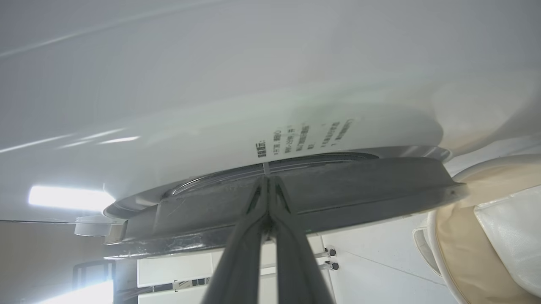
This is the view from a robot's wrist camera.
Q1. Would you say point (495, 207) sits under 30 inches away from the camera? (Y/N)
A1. Y

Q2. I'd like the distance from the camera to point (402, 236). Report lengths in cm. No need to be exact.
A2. 81 centimeters, roughly.

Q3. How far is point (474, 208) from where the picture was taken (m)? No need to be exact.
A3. It's 0.37 meters away.

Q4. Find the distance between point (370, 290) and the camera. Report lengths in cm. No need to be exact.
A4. It's 104 centimeters away.

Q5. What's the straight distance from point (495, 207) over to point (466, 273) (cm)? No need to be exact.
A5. 13 centimeters

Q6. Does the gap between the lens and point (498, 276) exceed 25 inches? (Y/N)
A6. N

